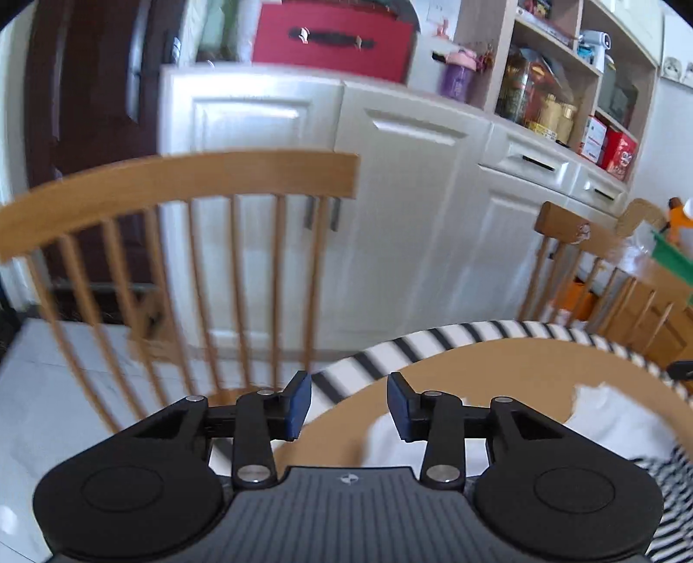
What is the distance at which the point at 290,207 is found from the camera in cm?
86.2

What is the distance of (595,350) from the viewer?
0.364m

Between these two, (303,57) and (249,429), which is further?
(303,57)

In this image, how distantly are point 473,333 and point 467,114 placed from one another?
0.745 meters

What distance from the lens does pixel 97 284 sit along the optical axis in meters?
1.325

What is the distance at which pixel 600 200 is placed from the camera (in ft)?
3.291

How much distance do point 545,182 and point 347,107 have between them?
2.433ft

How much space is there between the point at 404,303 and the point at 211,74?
973 mm

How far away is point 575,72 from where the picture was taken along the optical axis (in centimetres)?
75.0

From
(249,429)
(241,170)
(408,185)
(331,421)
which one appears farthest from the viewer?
(408,185)

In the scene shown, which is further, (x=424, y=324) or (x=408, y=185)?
(x=424, y=324)

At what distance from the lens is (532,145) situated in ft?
2.800

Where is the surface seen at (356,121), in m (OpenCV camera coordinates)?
(0.016, -0.470, 0.750)

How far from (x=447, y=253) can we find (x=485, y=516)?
3.584 feet

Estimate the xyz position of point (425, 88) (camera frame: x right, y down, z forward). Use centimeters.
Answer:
(22.0, -62.5, 78.1)

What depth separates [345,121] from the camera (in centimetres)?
74.5

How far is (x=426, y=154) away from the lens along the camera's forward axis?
2.765 ft

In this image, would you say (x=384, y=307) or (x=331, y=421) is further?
(x=384, y=307)

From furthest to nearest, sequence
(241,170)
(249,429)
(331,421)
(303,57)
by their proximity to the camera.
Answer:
(303,57) → (241,170) → (331,421) → (249,429)

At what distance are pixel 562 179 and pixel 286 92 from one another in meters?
0.980

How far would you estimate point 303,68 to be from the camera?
65.9 cm

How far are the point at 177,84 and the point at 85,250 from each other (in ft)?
3.710

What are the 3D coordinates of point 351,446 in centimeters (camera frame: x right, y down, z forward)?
(0.1, 10.5, 21.9)
